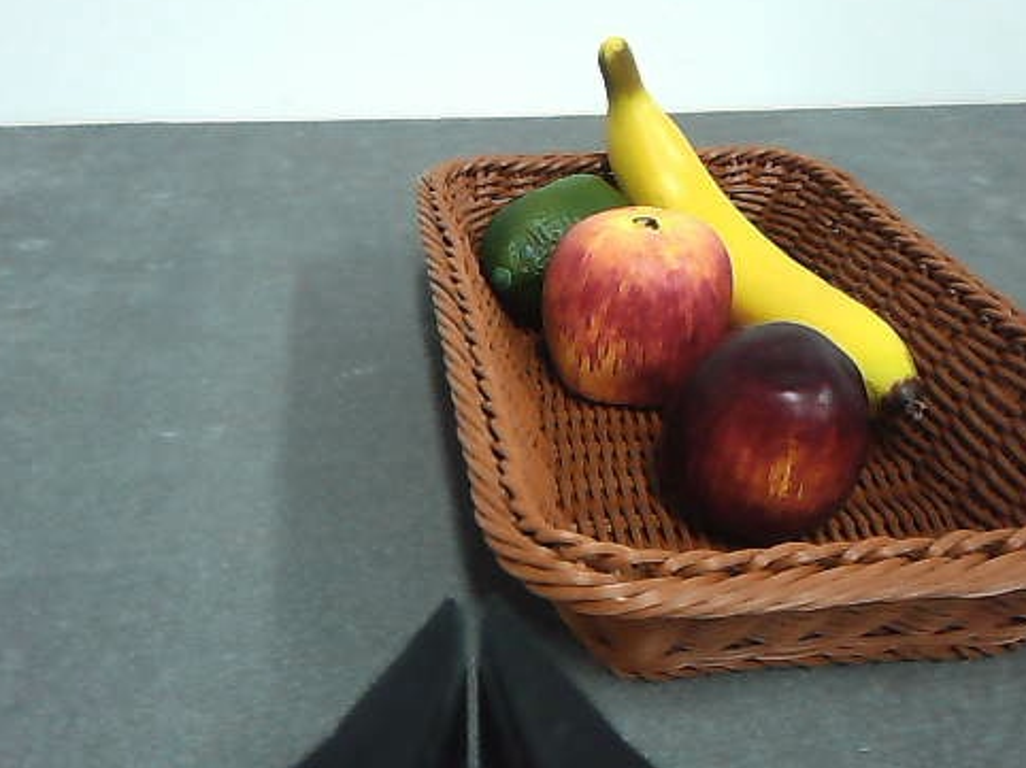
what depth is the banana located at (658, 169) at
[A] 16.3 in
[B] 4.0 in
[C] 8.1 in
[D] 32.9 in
A
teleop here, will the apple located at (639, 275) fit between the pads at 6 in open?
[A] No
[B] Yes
B
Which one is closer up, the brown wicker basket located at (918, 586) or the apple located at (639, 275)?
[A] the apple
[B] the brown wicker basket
B
